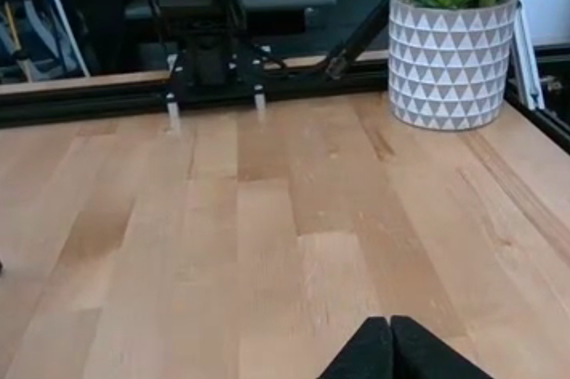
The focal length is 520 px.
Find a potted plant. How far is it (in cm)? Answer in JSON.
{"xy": [452, 2], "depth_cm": 54.1}
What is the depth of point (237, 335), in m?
0.335
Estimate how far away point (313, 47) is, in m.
0.987
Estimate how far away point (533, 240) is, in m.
0.405
